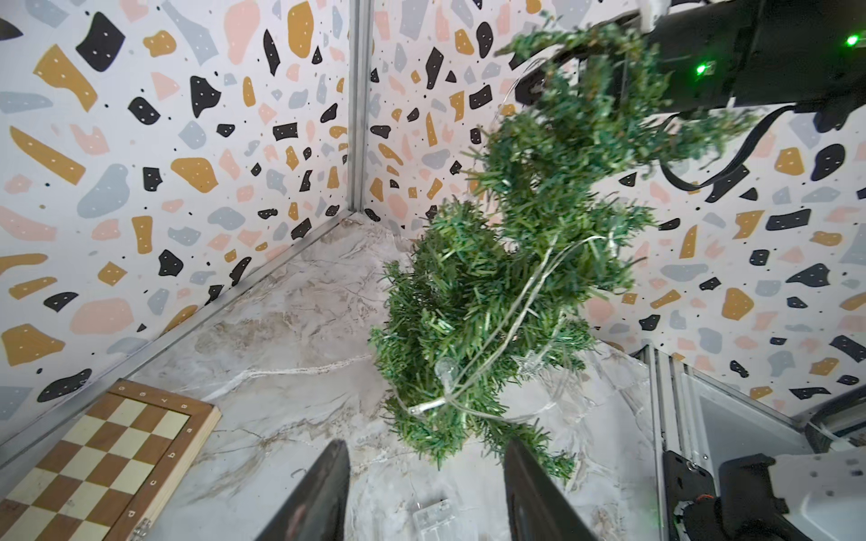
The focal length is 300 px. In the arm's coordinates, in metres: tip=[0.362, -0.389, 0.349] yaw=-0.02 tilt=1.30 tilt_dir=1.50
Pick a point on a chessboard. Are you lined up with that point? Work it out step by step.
Chessboard: pixel (94, 492)
Going straight down, the gripper lands: below the picture
Gap right in the picture ≈ -0.279 m
Gap up in the picture ≈ 0.049 m
Picture right, in the arm's axes = (cos(yaw), sin(yaw)) = (cos(-0.02), sin(-0.02)) = (1.000, -0.020)
Picture up, in the arm's axes = (-sin(yaw), cos(yaw)) = (0.020, 1.000)
Move = gap right × picture right + gap up × picture up = -0.279 × (1.000, -0.020) + 0.049 × (0.020, 1.000) = (-0.278, 0.055) m
Goal = tip + move = (0.362, -0.389) + (-0.278, 0.055) = (0.084, -0.334) m
Length of the move = √((-0.278)² + 0.055²) = 0.283 m
Lined up (within 0.02 m)? 0.283 ≥ 0.02, so no
